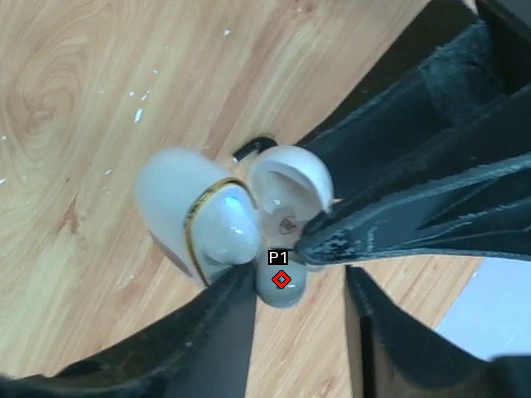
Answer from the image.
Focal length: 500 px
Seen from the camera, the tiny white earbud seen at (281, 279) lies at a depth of 5.5 inches.
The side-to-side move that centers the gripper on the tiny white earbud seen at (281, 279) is 0.2 inches to the left.
